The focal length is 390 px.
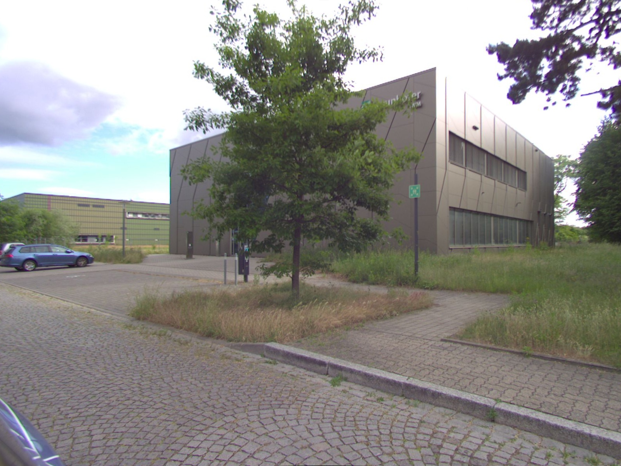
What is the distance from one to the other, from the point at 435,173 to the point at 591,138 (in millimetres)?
40224

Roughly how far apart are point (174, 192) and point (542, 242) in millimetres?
33440

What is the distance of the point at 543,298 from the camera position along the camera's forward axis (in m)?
7.83

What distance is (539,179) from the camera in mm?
36319

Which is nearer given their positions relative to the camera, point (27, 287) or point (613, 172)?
point (27, 287)

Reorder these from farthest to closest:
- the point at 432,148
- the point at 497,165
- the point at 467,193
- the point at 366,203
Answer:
the point at 497,165, the point at 467,193, the point at 432,148, the point at 366,203

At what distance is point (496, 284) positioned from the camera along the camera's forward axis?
1070cm

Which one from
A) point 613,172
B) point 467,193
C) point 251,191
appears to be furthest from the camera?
point 613,172

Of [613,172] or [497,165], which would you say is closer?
[497,165]

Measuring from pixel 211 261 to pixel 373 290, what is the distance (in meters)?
17.5

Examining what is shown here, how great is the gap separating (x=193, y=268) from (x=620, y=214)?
136 ft

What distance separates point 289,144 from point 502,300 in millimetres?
6230

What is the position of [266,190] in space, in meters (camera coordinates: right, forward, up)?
(-1.02, 9.18, 0.97)

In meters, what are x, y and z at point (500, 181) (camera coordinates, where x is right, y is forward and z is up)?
(13.46, 26.89, 3.57)

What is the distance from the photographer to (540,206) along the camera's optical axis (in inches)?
1421

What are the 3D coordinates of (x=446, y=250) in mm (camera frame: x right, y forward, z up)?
(6049, 16883, -756)

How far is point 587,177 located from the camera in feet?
146

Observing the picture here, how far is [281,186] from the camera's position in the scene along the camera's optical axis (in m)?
10.6

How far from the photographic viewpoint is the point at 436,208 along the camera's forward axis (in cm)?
1940

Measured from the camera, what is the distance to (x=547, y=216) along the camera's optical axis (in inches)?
1515

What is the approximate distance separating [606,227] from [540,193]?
40.4ft

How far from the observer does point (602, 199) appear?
140ft

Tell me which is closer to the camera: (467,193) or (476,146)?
(467,193)
